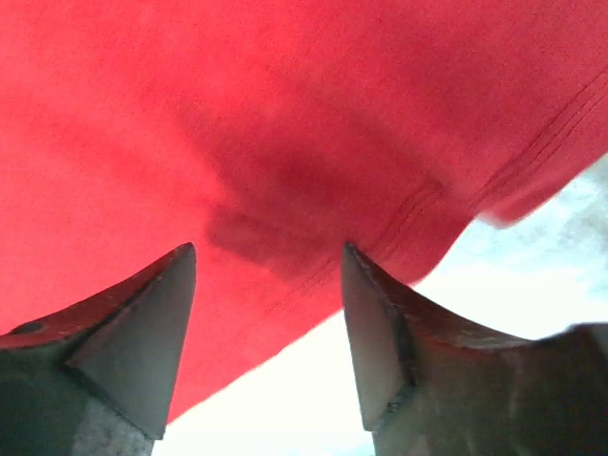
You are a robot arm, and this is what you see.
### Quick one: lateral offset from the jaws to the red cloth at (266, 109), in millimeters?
Maybe 1 millimeter right.

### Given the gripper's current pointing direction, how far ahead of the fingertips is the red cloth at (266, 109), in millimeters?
Approx. 19 millimeters.

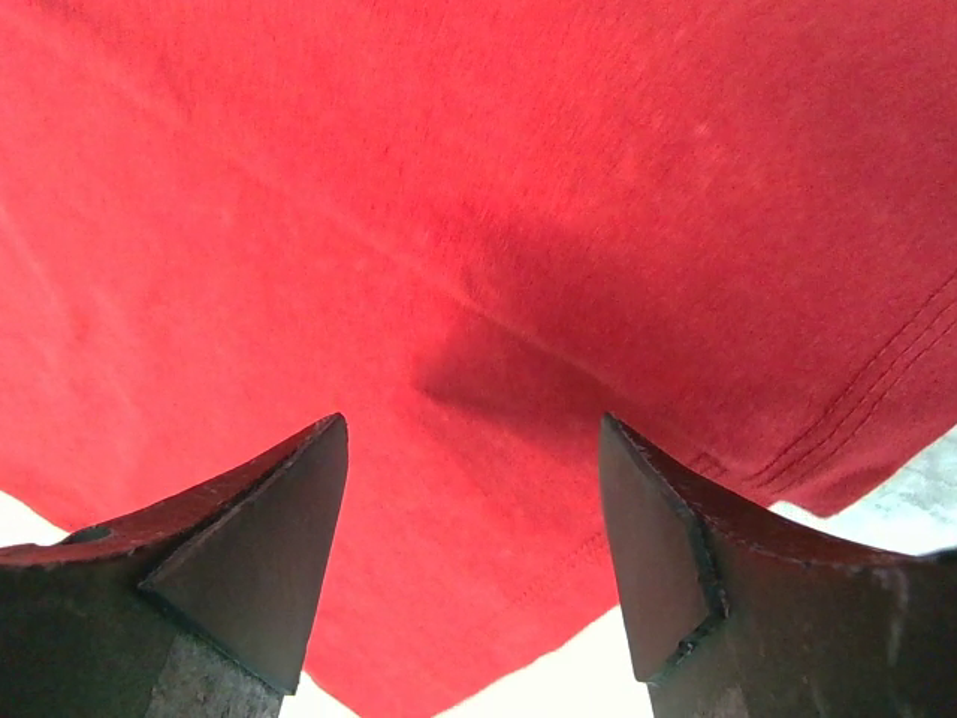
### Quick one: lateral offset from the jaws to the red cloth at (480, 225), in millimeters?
Maybe 3 millimeters right.

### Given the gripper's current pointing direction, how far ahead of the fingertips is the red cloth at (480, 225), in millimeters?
Approx. 26 millimeters.

